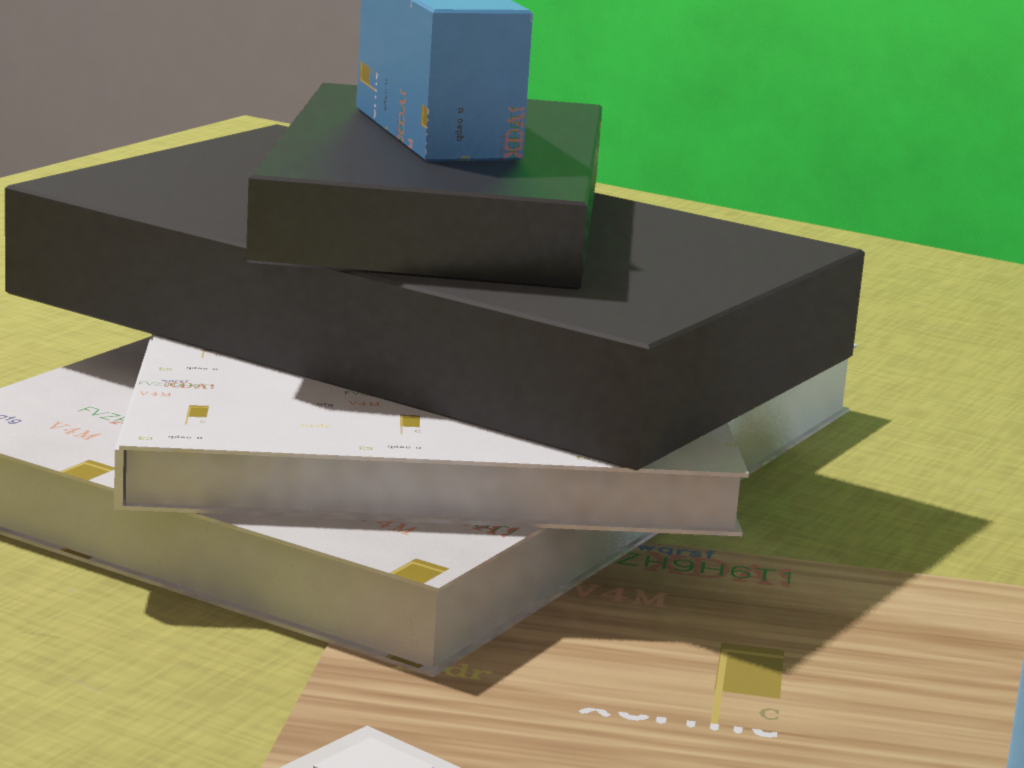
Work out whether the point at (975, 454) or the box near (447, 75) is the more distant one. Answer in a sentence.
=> The point at (975, 454) is further away.
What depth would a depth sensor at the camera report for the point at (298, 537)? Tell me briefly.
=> Looks like 518 mm.
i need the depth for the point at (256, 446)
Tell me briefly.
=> Close to 527 mm.
